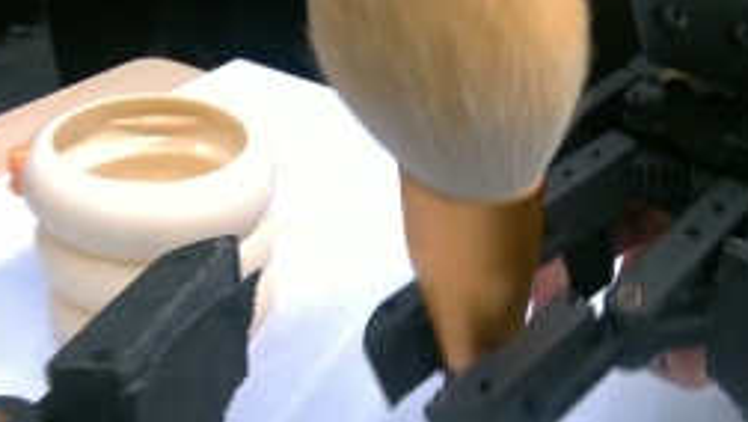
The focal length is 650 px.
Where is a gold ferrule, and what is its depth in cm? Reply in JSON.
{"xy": [470, 239], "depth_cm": 11.3}
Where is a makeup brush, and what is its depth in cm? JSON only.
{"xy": [479, 105], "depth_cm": 9.2}
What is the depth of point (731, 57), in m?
0.157
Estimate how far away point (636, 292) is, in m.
0.133
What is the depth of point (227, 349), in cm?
8.8
